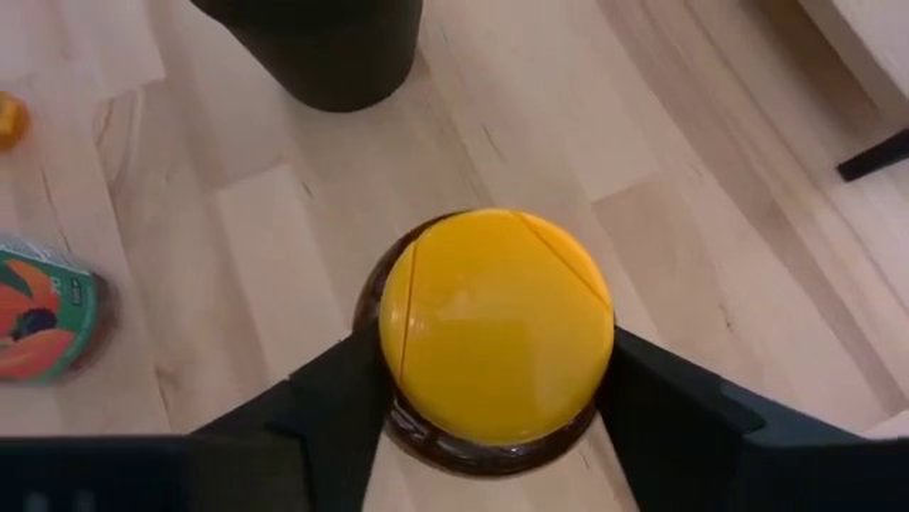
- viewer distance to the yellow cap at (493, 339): 9 cm
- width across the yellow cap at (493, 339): 5 cm
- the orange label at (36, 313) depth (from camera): 18 cm
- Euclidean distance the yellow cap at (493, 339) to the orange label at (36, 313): 20 cm
